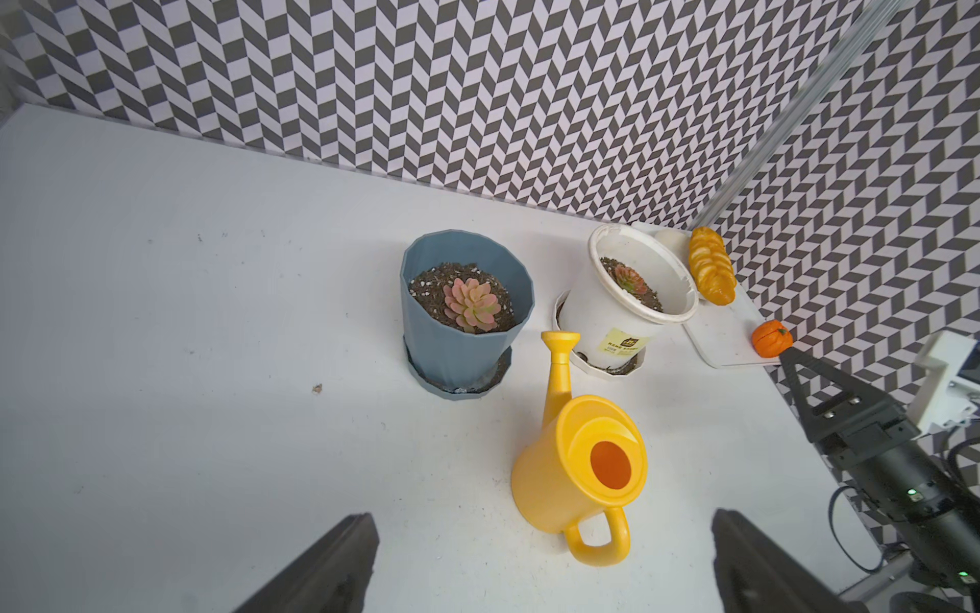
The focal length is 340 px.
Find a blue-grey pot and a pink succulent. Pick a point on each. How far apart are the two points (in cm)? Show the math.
Blue-grey pot: at (454, 358), depth ≈ 34.7 cm
Pink succulent: at (471, 303), depth ≈ 37.8 cm
Gap across the image ≈ 5.6 cm
Depth gap = 37.8 - 34.7 = 3.1 cm
Distance = √(gap across the image² + depth gap²) = √(5.6² + 3.1²) = 6.4 cm
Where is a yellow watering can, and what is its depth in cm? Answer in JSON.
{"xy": [580, 471], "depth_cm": 27.7}
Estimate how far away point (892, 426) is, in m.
0.290
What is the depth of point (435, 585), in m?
0.308
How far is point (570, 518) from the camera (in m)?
0.314
